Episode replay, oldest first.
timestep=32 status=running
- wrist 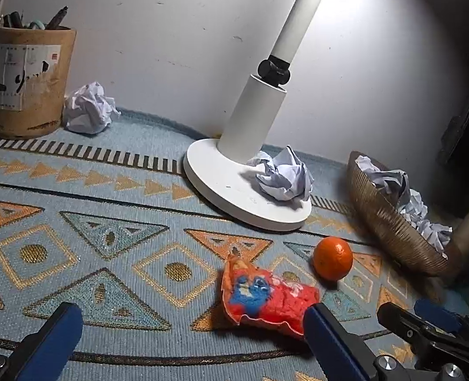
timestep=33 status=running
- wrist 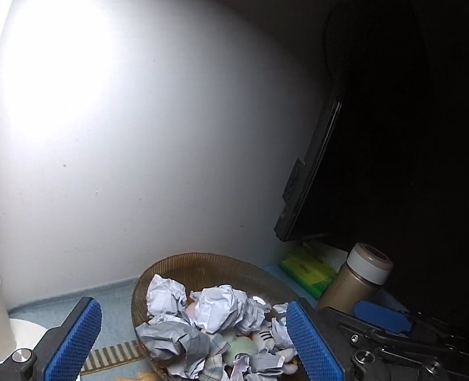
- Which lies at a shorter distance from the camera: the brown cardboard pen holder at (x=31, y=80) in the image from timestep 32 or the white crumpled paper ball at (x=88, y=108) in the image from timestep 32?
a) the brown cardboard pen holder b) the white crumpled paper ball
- a)
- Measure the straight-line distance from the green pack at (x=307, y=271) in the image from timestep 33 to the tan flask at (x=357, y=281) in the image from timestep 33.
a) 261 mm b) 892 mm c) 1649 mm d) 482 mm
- a)
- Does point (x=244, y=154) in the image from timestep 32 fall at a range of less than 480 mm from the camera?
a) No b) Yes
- b)
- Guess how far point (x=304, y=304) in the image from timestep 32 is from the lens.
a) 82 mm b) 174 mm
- b)
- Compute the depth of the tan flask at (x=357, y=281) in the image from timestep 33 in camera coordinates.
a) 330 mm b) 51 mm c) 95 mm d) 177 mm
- a)
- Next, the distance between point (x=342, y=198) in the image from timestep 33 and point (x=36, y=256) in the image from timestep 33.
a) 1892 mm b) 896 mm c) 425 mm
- c)
